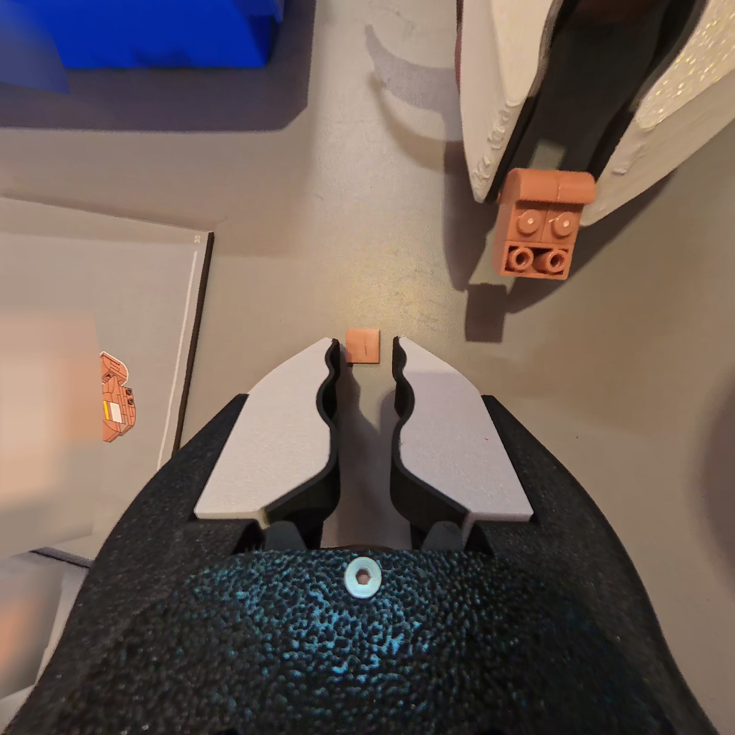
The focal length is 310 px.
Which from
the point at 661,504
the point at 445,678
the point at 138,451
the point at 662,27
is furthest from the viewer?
the point at 138,451

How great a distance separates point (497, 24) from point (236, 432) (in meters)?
0.11

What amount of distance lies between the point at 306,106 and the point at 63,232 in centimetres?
14.2

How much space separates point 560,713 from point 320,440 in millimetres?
59

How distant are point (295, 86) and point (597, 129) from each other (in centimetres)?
13.8

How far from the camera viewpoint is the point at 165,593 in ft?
0.16

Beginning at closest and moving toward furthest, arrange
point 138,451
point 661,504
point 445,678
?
1. point 445,678
2. point 661,504
3. point 138,451

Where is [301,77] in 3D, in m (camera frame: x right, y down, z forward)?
(-0.032, -0.139, 0.148)

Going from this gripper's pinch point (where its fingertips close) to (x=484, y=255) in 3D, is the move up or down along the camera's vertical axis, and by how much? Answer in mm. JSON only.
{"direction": "up", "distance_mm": 40}

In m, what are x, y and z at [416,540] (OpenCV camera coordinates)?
(0.023, 0.083, 0.147)

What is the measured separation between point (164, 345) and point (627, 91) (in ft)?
0.79

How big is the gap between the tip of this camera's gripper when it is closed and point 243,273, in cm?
7.2

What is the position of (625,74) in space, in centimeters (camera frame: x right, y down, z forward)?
(11.0, -12.4, 13.1)

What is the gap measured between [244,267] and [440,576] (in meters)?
0.15

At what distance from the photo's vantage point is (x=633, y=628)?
4.7cm

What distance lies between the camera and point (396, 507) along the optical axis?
7.6cm

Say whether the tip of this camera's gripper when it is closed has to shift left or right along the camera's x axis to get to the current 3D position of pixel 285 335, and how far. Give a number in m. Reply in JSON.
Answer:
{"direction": "left", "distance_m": 0.040}

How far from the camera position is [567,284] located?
137 millimetres

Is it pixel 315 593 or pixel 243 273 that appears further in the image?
pixel 243 273

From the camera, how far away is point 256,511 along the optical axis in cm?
6.2

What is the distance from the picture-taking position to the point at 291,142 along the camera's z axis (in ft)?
0.49

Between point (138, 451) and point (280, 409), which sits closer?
point (280, 409)

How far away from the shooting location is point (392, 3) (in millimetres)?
141

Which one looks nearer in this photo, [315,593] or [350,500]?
[315,593]

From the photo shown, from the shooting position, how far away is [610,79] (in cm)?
13.2

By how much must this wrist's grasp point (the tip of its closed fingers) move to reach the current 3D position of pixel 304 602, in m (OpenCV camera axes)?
(-0.009, 0.046, -0.097)

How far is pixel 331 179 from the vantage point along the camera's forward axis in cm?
14.8
